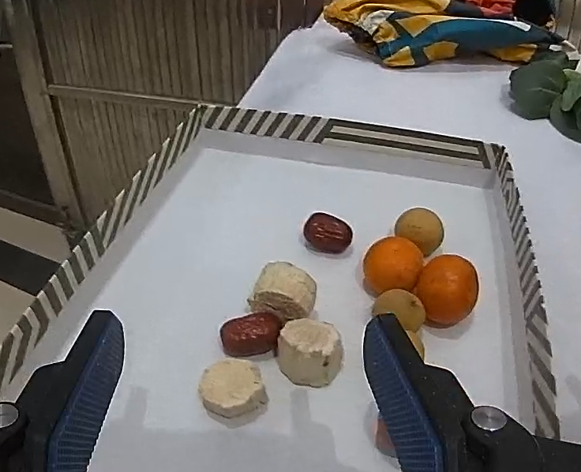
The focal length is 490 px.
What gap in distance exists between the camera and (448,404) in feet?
0.284

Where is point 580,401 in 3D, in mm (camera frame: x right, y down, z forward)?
(144, 82, 199)

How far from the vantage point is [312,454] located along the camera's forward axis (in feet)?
0.605

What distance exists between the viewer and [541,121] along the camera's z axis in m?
0.415

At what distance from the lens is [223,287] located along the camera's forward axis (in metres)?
0.253

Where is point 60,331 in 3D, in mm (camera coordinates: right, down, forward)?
(-109, 47, 212)

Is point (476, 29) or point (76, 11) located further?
point (76, 11)

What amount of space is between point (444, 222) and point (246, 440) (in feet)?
0.602

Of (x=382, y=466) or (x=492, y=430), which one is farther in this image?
(x=382, y=466)

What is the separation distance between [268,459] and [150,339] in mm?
83

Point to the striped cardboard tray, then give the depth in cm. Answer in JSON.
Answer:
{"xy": [533, 290], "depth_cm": 21.3}

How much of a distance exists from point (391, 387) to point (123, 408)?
13.9 cm

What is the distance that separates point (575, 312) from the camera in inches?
9.56

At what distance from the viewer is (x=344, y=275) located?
0.263m

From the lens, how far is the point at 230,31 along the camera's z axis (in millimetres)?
783

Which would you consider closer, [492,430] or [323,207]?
[492,430]

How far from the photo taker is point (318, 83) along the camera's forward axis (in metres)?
0.464

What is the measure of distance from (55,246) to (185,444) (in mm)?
1391
